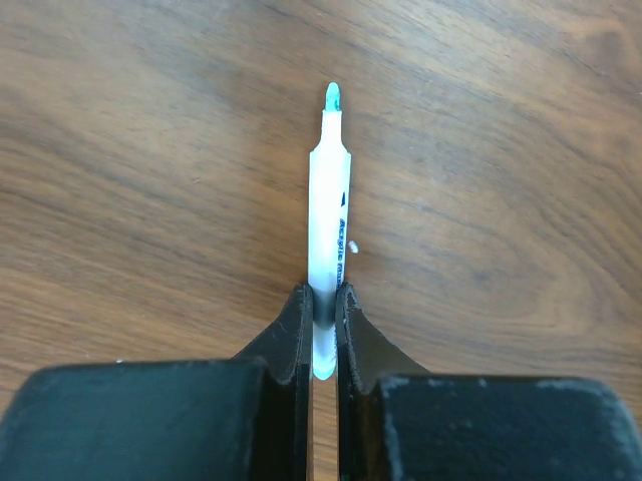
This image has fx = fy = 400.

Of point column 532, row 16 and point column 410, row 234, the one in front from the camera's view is point column 532, row 16.
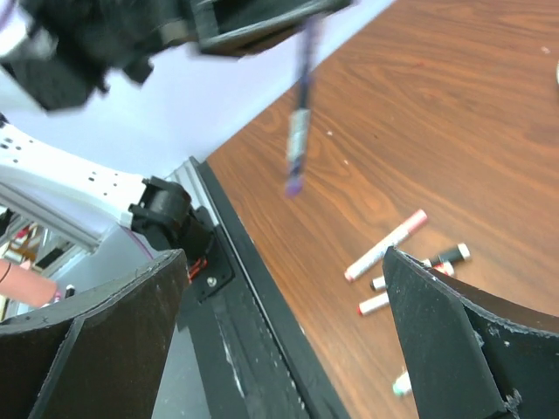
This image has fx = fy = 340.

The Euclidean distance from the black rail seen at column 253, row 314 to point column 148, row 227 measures 7.5 in.
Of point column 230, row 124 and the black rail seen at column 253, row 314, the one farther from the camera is point column 230, row 124.
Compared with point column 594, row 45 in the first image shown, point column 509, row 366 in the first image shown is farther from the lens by 2.6 in.
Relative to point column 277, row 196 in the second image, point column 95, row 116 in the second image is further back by 3.4 in.
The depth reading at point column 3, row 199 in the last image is 25.5 in.
